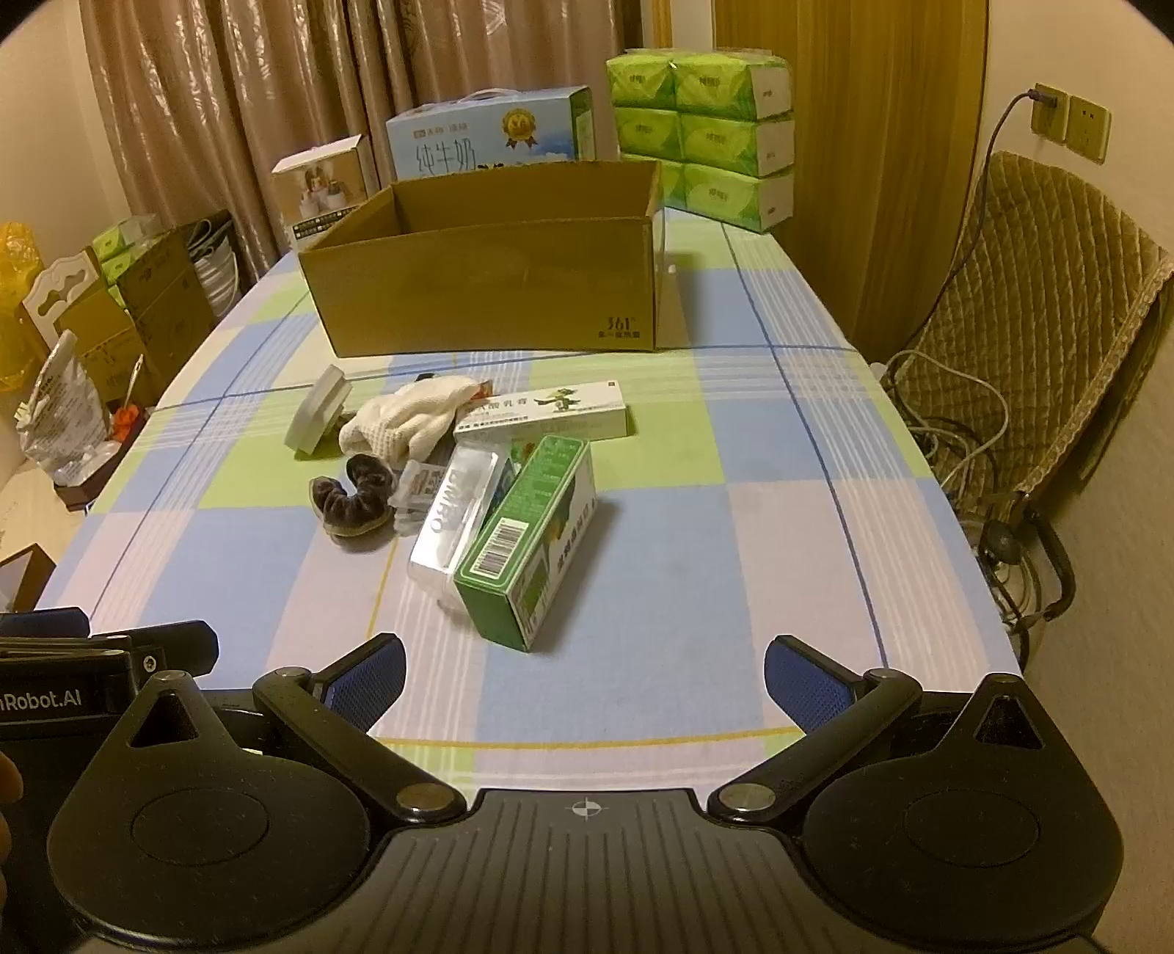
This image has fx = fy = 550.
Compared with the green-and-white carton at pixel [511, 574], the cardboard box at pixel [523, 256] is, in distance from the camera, farther.
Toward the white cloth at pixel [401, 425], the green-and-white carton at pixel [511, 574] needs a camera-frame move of 4 inches to the left, 4 inches up and 4 inches forward.
